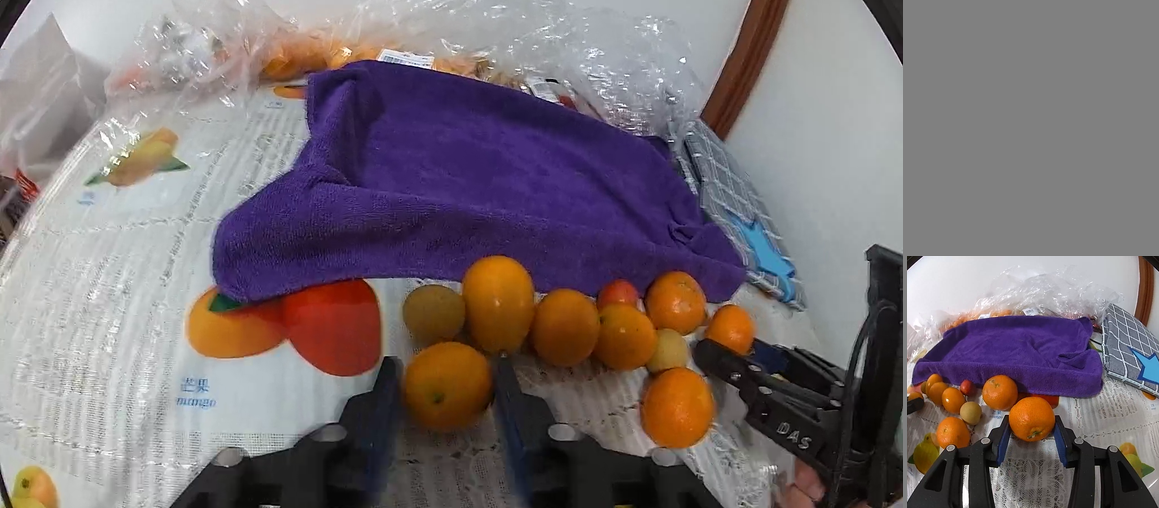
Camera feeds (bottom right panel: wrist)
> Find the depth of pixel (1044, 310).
~299 mm
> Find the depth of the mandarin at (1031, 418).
~93 mm
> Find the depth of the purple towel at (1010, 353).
~211 mm
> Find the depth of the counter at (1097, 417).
~126 mm
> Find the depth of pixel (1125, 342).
~213 mm
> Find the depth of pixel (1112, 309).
~255 mm
